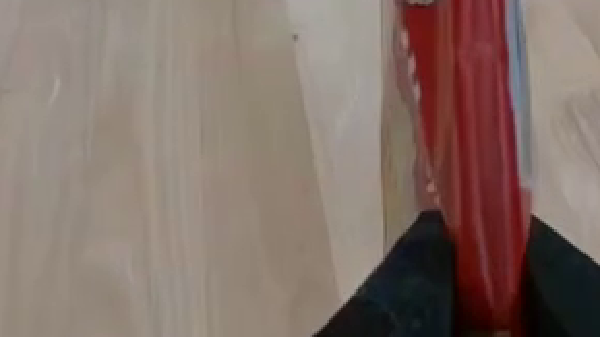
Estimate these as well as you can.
Operator: Pixel 214,58 is further than pixel 284,255 by how much, in cm? Digits only.
Robot: 7.2
Operator: For this image, determine the depth of pixel 460,77. [cm] Digits only.
Robot: 9.2
Operator: Tell me by how much pixel 199,220 is farther from the camera than pixel 464,216. [cm] Digits only.
Robot: 18.8
Operator: Depth to pixel 522,207, please. [cm] Digits only.
Robot: 8.5
Operator: What is the Euclidean distance between pixel 199,220 and pixel 464,216, in cm? Digits only.
Robot: 19.7
Operator: So is pixel 40,284 further from the camera than 20 centimetres, would you say? (yes/no)
Robot: Yes.
Operator: What's the 3D distance pixel 284,255 to pixel 522,207, in cm? Digits only.
Robot: 17.9
